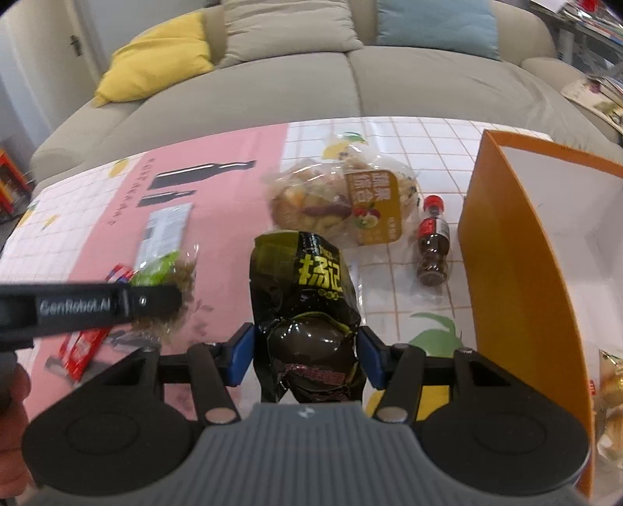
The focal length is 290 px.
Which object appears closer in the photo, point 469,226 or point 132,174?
point 469,226

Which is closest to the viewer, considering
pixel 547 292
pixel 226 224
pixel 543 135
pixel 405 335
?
pixel 547 292

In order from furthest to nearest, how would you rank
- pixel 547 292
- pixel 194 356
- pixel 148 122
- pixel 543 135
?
1. pixel 148 122
2. pixel 543 135
3. pixel 547 292
4. pixel 194 356

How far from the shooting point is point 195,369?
7.3 cm

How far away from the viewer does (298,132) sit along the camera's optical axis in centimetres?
40.7

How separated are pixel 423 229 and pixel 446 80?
485 mm

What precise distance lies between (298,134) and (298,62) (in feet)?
1.29

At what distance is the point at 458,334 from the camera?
0.646 ft

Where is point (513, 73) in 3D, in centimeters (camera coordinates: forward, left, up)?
(52.4, -56.5, 52.0)

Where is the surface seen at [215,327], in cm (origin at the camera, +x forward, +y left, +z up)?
(22.8, 7.6, -5.4)

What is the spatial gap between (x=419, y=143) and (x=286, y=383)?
35.9 centimetres

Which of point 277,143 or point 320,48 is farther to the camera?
point 320,48

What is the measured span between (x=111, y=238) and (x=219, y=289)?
203mm

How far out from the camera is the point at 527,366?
11.2 cm

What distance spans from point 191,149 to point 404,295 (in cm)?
40.3

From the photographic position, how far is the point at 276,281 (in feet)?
0.39

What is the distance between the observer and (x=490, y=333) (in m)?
0.17

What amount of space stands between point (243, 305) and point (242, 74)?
2.128 ft

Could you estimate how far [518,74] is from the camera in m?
0.52

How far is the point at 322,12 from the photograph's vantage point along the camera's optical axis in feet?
2.12

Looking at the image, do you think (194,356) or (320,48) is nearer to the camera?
(194,356)

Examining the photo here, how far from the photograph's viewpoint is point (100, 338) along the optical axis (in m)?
0.23

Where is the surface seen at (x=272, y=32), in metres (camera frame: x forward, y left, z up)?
(0.656, 0.104, 0.673)
